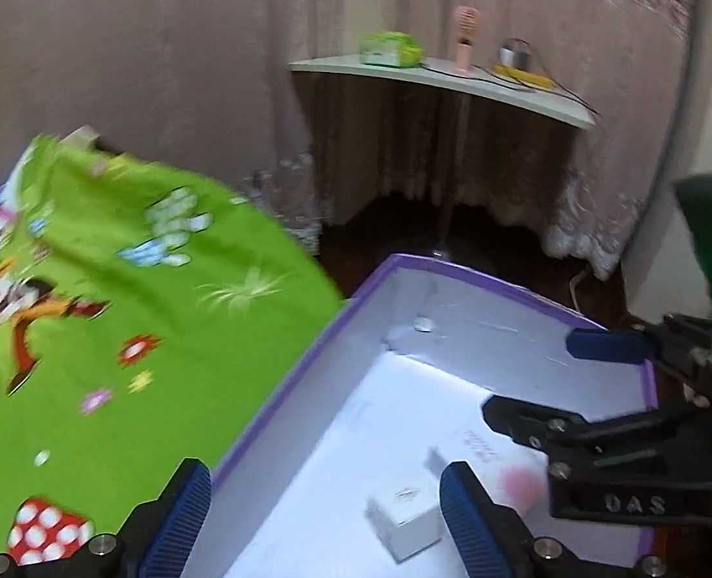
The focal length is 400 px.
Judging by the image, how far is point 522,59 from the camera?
1.047m

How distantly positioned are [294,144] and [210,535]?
3.165 feet

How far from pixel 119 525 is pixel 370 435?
222 millimetres

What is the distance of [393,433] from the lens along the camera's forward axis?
0.333m

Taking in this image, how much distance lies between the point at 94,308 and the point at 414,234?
1.332m

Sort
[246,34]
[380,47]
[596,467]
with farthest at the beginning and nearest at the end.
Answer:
[380,47], [246,34], [596,467]

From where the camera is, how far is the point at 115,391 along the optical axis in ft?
0.743

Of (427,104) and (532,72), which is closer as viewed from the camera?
(532,72)

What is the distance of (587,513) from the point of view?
100mm

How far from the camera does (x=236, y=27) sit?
0.661 m

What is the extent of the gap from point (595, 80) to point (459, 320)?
3.919ft

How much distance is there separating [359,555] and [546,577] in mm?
234

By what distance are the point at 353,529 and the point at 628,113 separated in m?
1.418

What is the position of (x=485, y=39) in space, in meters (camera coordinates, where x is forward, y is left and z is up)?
(1.113, -0.442, 0.858)

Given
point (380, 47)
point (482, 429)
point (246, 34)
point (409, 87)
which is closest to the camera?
point (482, 429)

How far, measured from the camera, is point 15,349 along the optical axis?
0.250m

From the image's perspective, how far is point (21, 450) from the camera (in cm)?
17.9

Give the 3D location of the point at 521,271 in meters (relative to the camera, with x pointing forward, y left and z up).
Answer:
(1.406, -0.615, 0.081)

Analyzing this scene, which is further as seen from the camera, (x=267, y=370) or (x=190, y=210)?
(x=190, y=210)

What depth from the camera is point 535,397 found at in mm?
352

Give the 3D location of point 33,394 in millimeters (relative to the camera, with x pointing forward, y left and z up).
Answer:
(216, 236, -67)

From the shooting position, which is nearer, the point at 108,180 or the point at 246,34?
the point at 108,180

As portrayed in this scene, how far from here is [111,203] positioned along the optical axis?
349 millimetres
